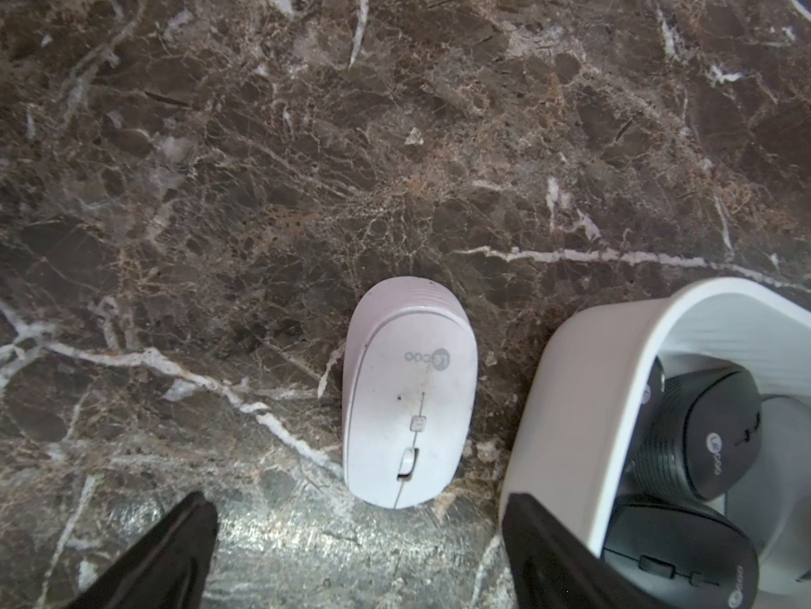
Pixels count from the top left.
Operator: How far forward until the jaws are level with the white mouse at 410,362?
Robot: 6 cm.
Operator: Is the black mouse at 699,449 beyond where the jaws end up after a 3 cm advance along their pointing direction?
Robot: Yes.
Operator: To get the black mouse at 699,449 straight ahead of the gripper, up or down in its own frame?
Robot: Down.
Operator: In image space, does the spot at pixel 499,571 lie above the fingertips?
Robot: No.
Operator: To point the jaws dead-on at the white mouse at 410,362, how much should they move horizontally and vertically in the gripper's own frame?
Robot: Right: 2 cm / up: 1 cm.
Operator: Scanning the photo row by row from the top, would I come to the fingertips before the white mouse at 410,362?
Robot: No.
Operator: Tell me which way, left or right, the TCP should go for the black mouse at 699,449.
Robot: Right.
